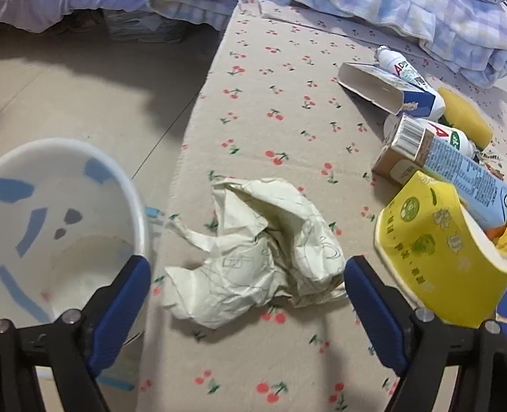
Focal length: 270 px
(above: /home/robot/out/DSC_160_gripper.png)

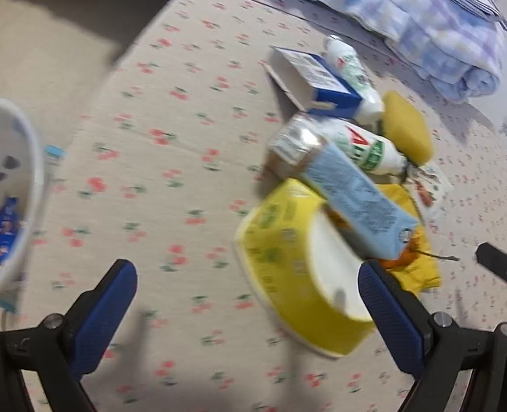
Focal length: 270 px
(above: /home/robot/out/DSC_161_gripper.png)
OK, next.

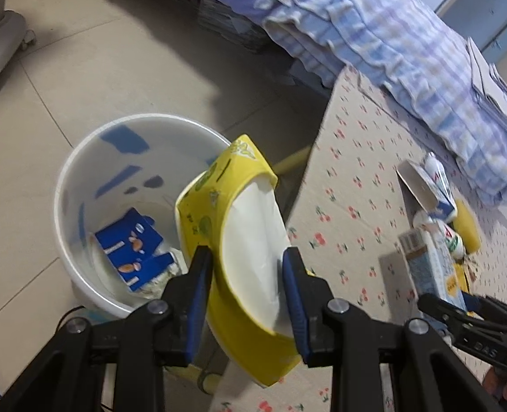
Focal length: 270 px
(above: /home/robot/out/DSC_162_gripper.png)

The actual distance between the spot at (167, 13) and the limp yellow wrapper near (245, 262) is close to 40.9 inches.
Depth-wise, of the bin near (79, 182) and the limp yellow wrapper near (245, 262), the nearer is the limp yellow wrapper.
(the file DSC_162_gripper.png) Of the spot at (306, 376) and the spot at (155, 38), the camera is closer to the spot at (306, 376).
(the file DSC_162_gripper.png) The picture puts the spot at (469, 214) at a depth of 14.2 inches.
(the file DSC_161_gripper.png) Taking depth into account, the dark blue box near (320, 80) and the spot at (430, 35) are 9.8 inches apart.
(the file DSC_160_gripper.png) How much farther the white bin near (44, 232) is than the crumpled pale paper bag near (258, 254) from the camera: 4.8 inches.
